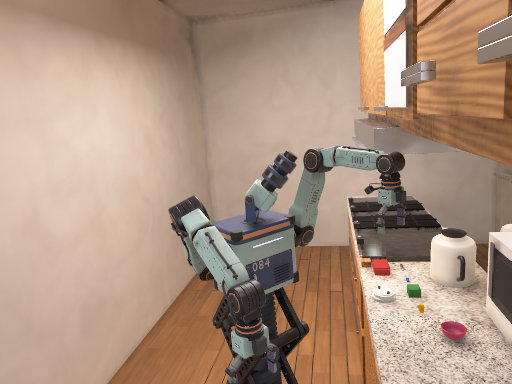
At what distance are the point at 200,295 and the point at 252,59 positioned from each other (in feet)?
9.270

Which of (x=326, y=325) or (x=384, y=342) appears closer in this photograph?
(x=384, y=342)

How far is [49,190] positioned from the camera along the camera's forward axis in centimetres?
218.5

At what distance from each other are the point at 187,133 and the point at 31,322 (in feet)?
8.930

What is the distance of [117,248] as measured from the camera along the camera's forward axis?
283.8 cm

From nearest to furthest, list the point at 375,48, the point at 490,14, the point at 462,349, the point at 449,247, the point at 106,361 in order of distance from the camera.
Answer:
the point at 490,14
the point at 462,349
the point at 449,247
the point at 375,48
the point at 106,361

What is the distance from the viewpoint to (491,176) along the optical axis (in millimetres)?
4353

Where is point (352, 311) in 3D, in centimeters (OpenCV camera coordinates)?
(84.7, 104.9, 329.2)

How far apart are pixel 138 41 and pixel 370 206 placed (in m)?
2.451

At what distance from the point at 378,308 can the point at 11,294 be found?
1789mm

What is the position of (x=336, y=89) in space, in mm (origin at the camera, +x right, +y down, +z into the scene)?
(959, -1221, 4469)

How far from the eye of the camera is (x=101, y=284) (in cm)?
262.7

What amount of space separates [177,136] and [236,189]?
1.240 metres

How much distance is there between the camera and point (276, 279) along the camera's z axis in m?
1.451

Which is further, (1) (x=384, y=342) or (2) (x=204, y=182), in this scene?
(2) (x=204, y=182)

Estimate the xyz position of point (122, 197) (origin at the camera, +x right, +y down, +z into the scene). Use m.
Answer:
(-1.045, 0.043, 2.937)

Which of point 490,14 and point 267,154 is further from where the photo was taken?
point 267,154

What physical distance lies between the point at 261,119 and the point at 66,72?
2667 mm

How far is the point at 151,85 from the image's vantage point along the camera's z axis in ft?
11.487

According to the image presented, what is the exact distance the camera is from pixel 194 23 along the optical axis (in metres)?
4.615

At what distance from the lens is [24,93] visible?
203.8 cm

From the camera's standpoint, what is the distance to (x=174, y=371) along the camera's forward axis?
2.710 m

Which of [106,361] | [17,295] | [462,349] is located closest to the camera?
[462,349]
